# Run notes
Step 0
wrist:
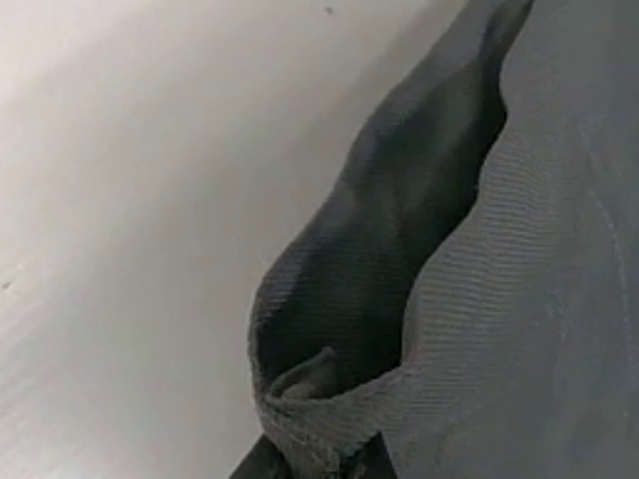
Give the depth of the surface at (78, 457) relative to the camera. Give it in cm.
28.0 cm.
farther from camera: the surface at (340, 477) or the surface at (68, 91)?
The surface at (68, 91).
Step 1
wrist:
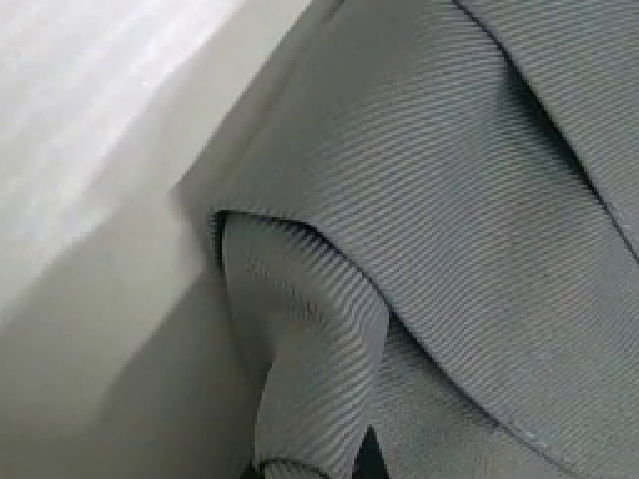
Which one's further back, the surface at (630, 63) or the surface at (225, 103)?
The surface at (630, 63).
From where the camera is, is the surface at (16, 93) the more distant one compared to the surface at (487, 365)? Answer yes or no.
No.
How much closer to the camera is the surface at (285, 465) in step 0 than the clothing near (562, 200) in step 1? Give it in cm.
4.1 cm.
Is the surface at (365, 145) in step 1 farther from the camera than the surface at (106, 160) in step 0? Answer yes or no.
No.
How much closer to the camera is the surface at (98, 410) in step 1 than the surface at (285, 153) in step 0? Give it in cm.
17.2 cm.
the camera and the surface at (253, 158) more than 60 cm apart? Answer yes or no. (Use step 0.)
No.
